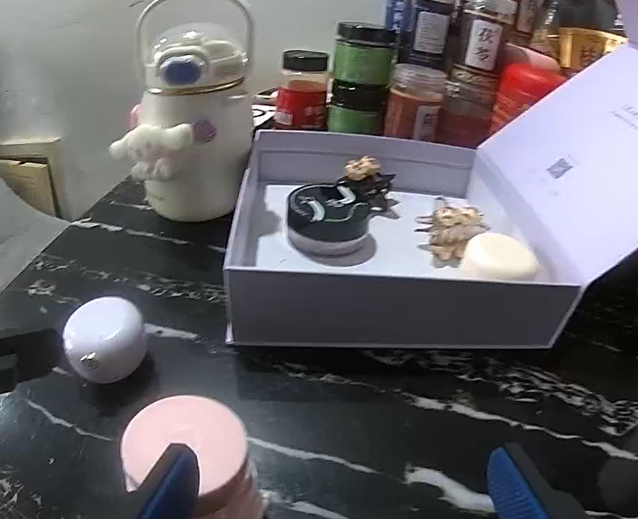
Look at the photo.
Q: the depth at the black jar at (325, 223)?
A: 0.319 m
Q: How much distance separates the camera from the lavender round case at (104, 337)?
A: 0.213 m
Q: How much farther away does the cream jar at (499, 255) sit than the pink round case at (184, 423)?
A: 0.118 m
